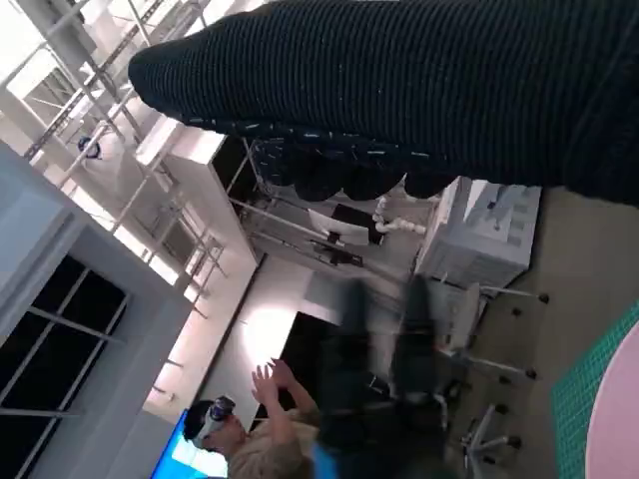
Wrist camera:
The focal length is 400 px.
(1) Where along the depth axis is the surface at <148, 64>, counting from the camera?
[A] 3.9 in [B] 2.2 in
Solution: A
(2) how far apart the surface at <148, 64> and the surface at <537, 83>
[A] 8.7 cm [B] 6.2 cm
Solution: A
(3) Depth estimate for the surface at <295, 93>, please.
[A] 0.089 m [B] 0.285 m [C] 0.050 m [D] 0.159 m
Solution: A
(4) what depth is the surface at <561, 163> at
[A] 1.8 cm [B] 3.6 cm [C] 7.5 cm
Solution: C
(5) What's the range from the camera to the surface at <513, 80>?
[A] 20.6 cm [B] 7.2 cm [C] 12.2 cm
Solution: B
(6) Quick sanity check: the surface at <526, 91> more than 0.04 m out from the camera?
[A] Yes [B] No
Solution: A
